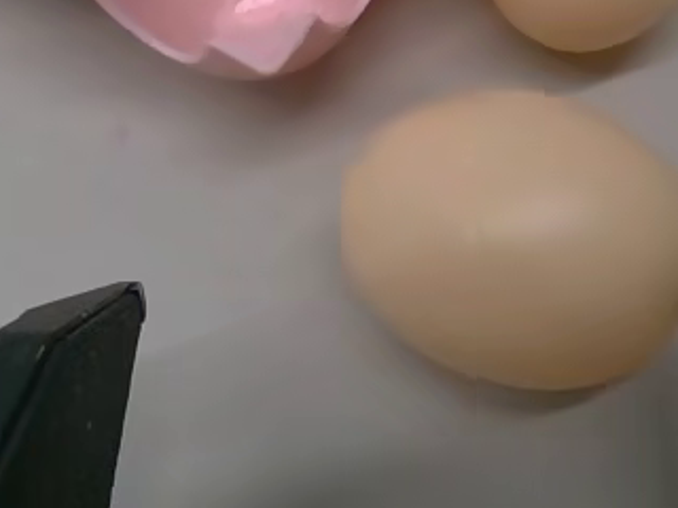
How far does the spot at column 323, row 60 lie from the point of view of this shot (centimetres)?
14.9 centimeters
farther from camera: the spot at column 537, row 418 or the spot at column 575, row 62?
The spot at column 575, row 62
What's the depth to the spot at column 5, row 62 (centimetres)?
15.2 centimeters
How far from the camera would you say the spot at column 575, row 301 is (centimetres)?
9.2 centimeters
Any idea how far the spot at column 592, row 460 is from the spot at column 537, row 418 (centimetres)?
0.9 centimeters
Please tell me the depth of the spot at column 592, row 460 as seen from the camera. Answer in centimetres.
10.9 centimeters
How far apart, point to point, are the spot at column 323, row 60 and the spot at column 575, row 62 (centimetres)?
4.4 centimeters
